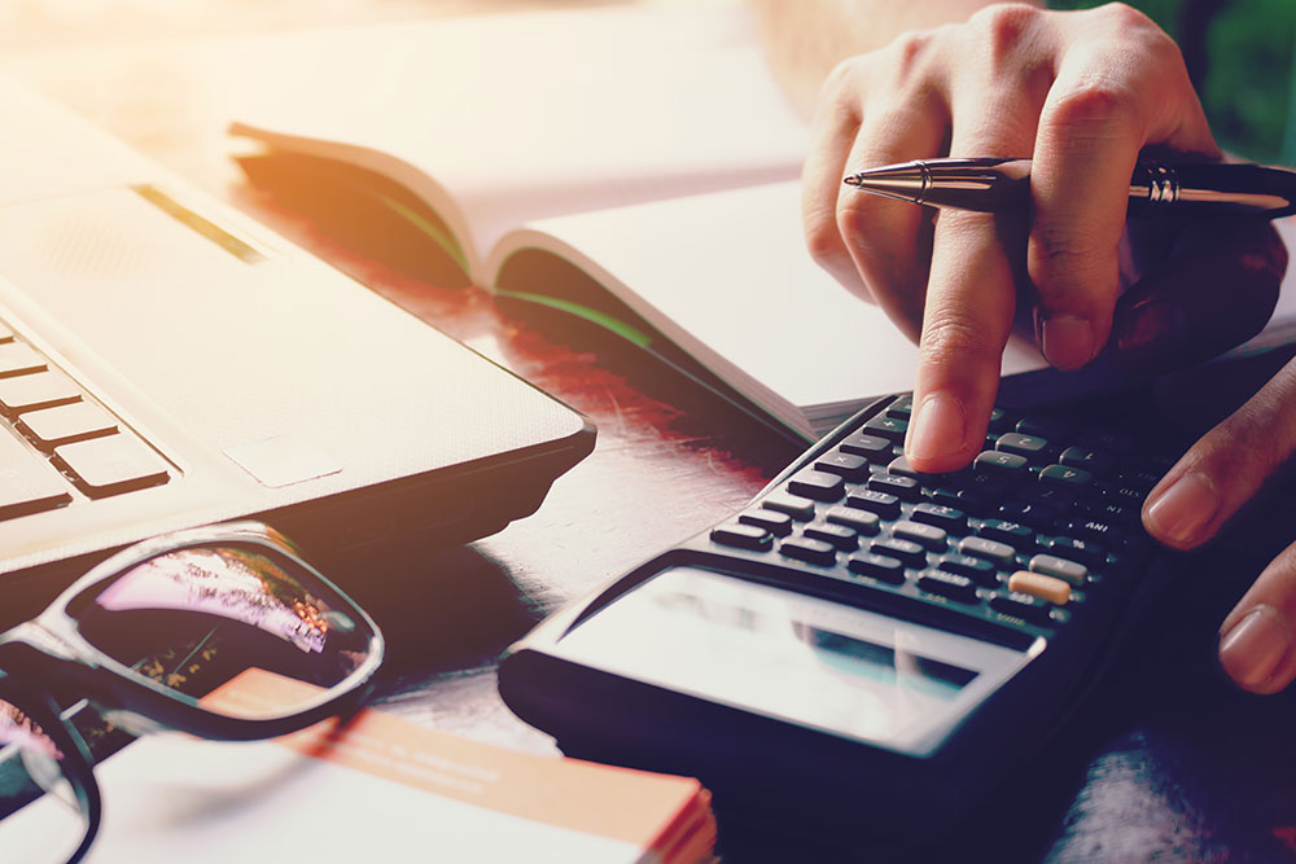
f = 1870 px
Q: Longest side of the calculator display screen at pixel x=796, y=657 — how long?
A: about 6.1 cm
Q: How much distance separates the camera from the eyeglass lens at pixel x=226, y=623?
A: about 27.6 cm
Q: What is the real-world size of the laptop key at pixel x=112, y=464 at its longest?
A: about 1.7 cm
